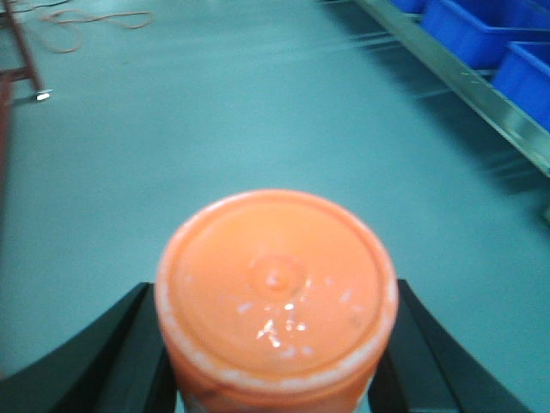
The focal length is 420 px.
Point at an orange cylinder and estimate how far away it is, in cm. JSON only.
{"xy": [277, 297], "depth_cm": 8.8}
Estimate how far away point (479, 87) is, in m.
1.496
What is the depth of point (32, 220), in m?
1.420
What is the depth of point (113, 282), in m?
1.273
